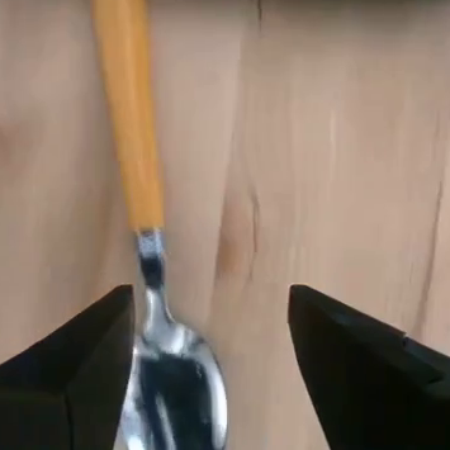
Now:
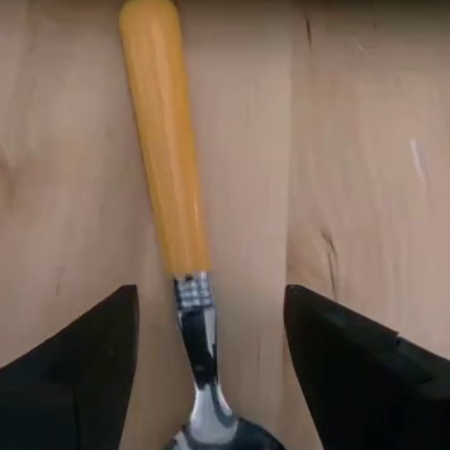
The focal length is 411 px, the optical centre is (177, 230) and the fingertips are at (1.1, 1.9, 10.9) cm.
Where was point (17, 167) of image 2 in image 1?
[8, 133]
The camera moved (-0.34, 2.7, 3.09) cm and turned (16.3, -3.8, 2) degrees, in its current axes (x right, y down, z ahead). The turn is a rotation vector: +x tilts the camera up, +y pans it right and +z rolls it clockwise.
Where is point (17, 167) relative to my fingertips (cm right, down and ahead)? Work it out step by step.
Match in image 1: (8, 133)
Lens distortion: small
With the camera's turn undone = (8, 133) rotated by (-16.3, 3.8, -2) degrees = (42, 258)
Shift in y = 258 − 167 = 91 px
Pixels from centre = 258 − 230 = 28 px
Depth = (focal length × move down − pixels from centre × move ahead) ÷ shift = (411 × 2.7 − 28 × 3.09) ÷ 91 = (1109.7 − 86.52) ÷ 91 = 1023.18 ÷ 91 = 11.2 cm
Right of the camera = (x − centre x) × depth ÷ focal length = (17 − 177) × 11.2 ÷ 411 = -4.4 cm
Down from the camera = (y − centre y) × depth ÷ focal length = (167 − 230) × 11.2 ÷ 411 = -1.7 cm
Offset = (right, down, depth) − fingertips = (-4.4, -1.7, 11.2) − (1.1, 1.9, 10.9) = (-5.5, -3.6, 0.3) cm
Between the fingers? no
